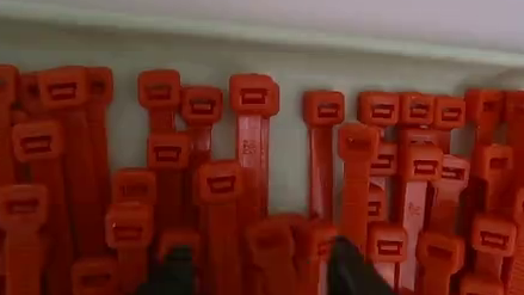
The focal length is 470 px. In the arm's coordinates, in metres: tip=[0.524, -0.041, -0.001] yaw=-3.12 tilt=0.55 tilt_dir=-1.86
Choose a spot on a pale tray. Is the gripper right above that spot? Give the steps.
Pale tray: pixel (224, 38)
Spot straight below the gripper: (261, 264)
Offset right in the image ≈ -0.007 m
Offset up in the image ≈ 0.048 m
Image right, in the arm's axes = (cos(yaw), sin(yaw)) = (cos(-3.12), sin(-3.12)) = (-1.000, -0.022)
Image up, in the arm's axes = (-sin(yaw), cos(yaw)) = (0.022, -1.000)
Move = offset right * image right + offset up * image up = -0.007 * (-1.000, -0.022) + 0.048 * (0.022, -1.000) = (0.008, -0.048) m
Goal = tip + move = (0.524, -0.041) + (0.008, -0.048) = (0.532, -0.089) m
Length of the move = sqrt(0.008^2 + (-0.048)^2) = 0.049 m
Lined up (within 0.02 m)? 0.049 >= 0.02, so no
